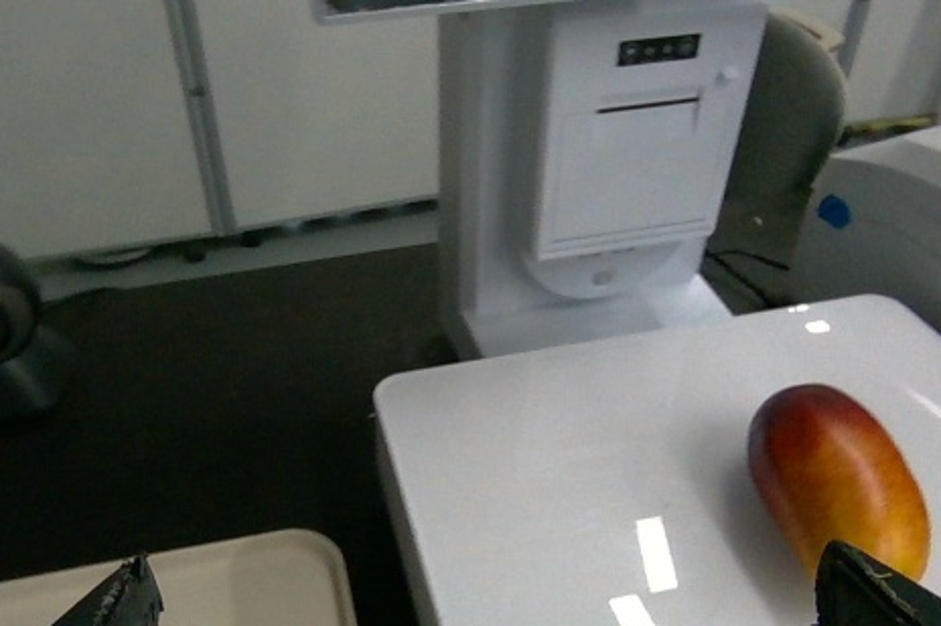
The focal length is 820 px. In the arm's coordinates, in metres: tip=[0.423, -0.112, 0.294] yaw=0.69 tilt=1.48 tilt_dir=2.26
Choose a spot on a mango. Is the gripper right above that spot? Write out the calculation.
Mango: pixel (838, 475)
Where the gripper would land: below the image
Error right in the image ≈ 0.173 m
Error up in the image ≈ 0.191 m
Image right, in the arm's axes = (cos(yaw), sin(yaw)) = (cos(0.69), sin(0.69)) = (0.771, 0.637)
Image up, in the arm's axes = (-sin(yaw), cos(yaw)) = (-0.637, 0.771)
Move = error right × image right + error up × image up = 0.173 × (0.771, 0.637) + 0.191 × (-0.637, 0.771) = (0.012, 0.257) m
Goal = tip + move = (0.423, -0.112) + (0.012, 0.257) = (0.435, 0.145) m
Distance to move = √(0.012² + 0.257²) = 0.257 m
Lined up (within 0.02 m)? 0.257 ≥ 0.02, so no
